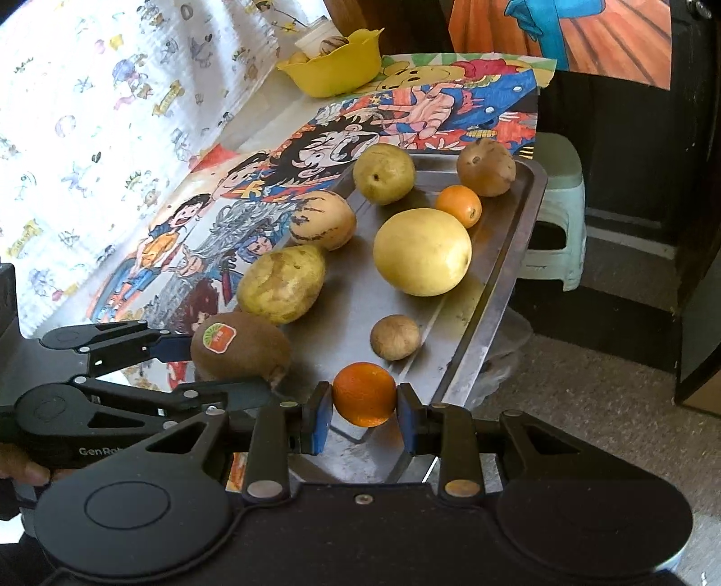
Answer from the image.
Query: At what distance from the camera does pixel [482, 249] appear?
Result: 225 mm.
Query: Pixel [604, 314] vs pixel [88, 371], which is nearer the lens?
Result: Pixel [88, 371].
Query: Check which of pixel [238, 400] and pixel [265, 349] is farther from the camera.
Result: Pixel [265, 349].
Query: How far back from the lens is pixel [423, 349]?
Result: 199 mm.
